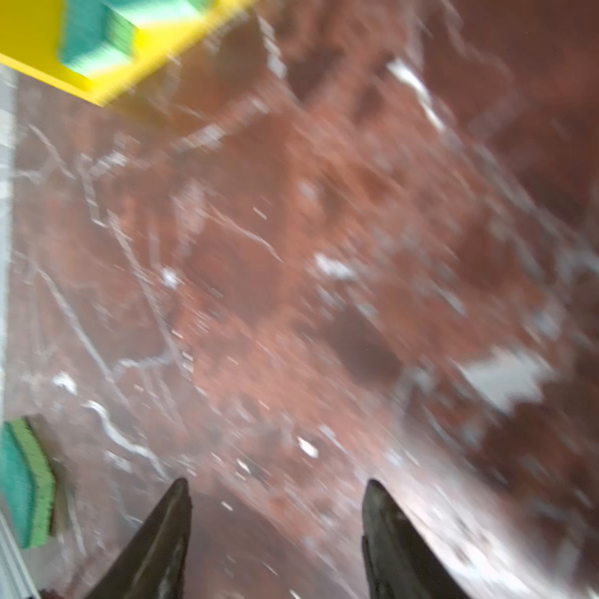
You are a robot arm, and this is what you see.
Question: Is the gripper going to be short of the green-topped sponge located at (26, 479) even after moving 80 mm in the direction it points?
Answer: yes

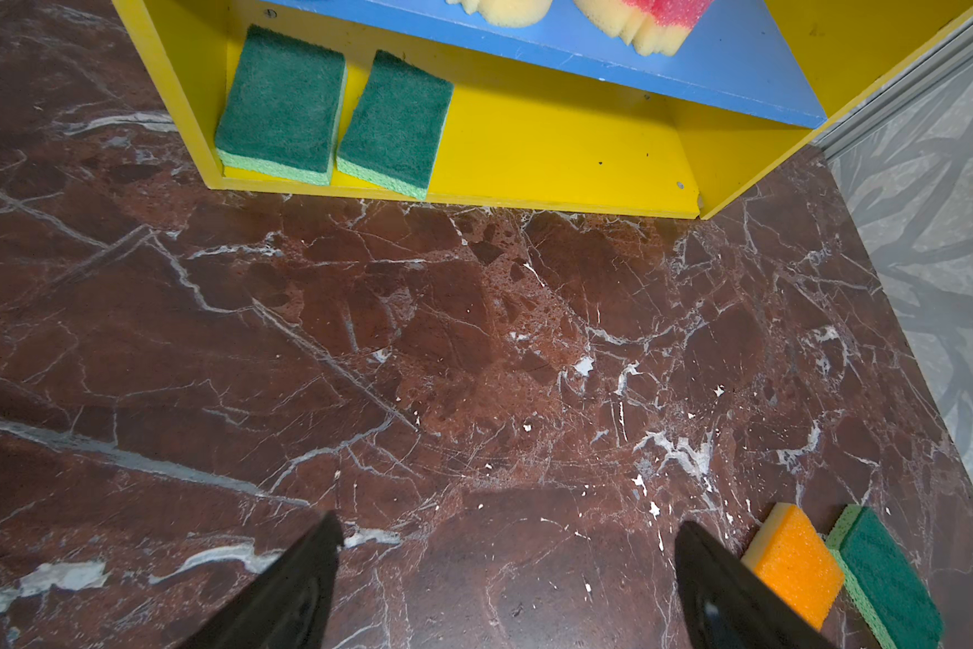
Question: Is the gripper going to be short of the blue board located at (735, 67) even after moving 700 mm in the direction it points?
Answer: no

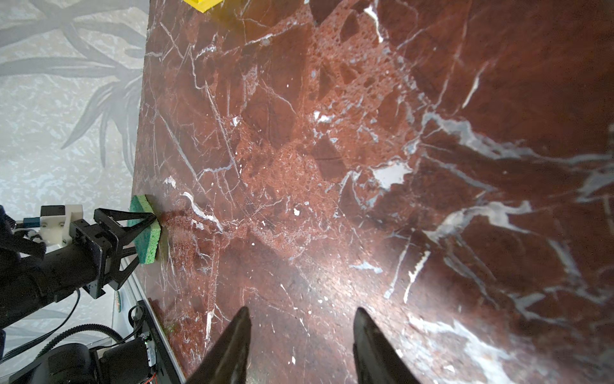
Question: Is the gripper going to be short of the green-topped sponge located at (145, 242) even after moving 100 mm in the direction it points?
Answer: yes

